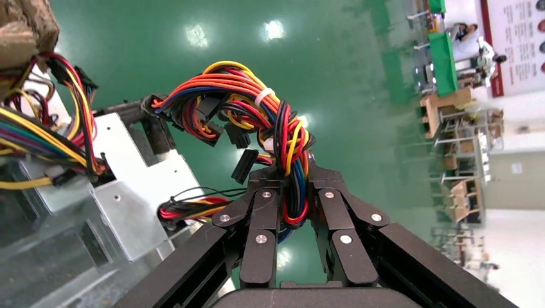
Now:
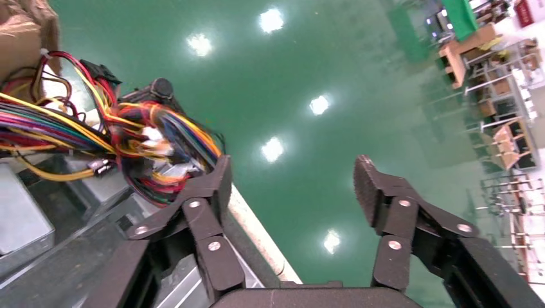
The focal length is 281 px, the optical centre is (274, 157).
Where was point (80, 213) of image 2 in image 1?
[31, 222]
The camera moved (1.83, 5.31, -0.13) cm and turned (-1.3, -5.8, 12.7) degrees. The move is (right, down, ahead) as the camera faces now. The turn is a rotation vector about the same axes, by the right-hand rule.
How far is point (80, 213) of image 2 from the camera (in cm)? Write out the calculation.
Match in image 1: (31, 222)
Lens distortion: small
Corrected for the turn = (31, 222) rotated by (1.3, 5.8, -12.7) degrees = (95, 256)
Disparity in y = 256 - 213 = 43 px
Pixels from centre = 256 - 157 = 99 px
Depth = (focal length × move down - pixels from centre × move ahead) / disparity = (281 × 5.31 - 99 × (-0.13)) / 43 = (1492.11 - (-12.87)) / 43 = 1504.98 / 43 = 35.0 cm
